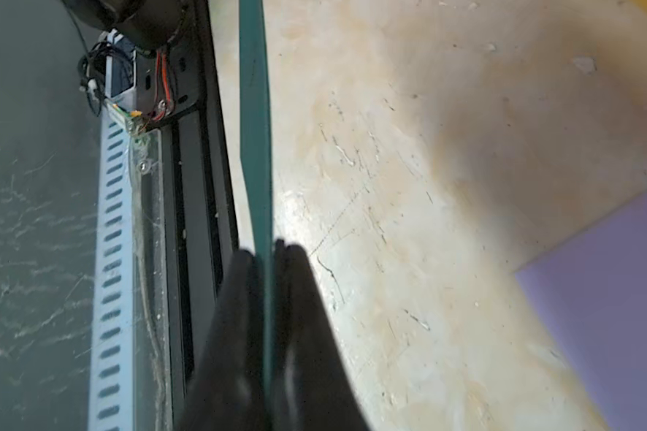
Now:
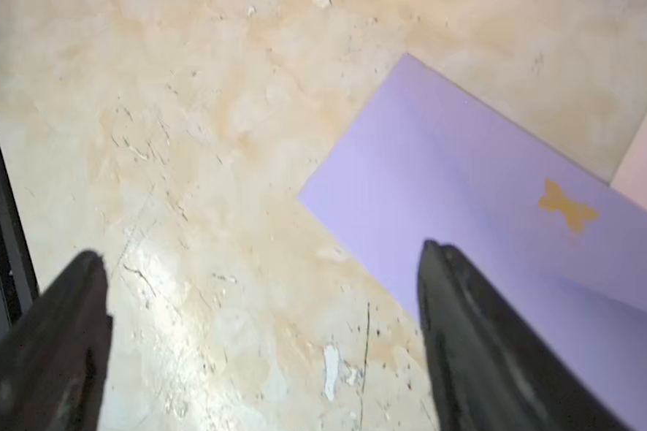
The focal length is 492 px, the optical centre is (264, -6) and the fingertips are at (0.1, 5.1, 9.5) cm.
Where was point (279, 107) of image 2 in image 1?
[507, 167]
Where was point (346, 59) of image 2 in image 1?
[605, 144]
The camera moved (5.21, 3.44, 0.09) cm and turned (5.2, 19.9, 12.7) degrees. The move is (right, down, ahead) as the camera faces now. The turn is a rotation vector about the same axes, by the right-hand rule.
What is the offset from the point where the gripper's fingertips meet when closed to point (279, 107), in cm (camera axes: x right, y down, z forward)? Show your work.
Same point in image 1: (507, 167)
Lens distortion: small
Without the rotation = (507, 167) rotated by (-5.2, -19.9, -12.7) degrees = (357, 161)
Shift in x = 357 − 279 = 78 px
Pixels from centre = 357 − 264 = 93 px
Depth = (focal length × move right − pixels from centre × move ahead) ÷ shift = (492 × 5.21 − 93 × 0.09) ÷ 78 = (2563.32 − 8.37) ÷ 78 = 2554.95 ÷ 78 = 32.8 cm
Right of the camera ≈ 1.0 cm
Down from the camera ≈ 7.0 cm
From the fingertips = (right, down, depth) − fingertips = (1.0, 7.0, 32.8) − (0.1, 5.1, 9.5) = (0.9, 1.9, 23.3) cm
Between the fingers? no
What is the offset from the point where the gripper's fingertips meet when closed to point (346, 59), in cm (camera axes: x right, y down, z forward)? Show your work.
Same point in image 1: (605, 144)
Lens distortion: small
Without the rotation = (605, 144) rotated by (-5.2, -19.9, -12.7) degrees = (424, 114)
Shift in x = 424 − 346 = 78 px
Pixels from centre = 424 − 264 = 160 px
Depth = (focal length × move right − pixels from centre × move ahead) ÷ shift = (492 × 5.21 − 160 × 0.09) ÷ 78 = (2563.32 − 14.4) ÷ 78 = 2548.92 ÷ 78 = 32.7 cm
Right of the camera ≈ 5.5 cm
Down from the camera ≈ 4.0 cm
From the fingertips = (right, down, depth) − fingertips = (5.5, 4.0, 32.7) − (0.1, 5.1, 9.5) = (5.4, -1.1, 23.2) cm
Between the fingers? no
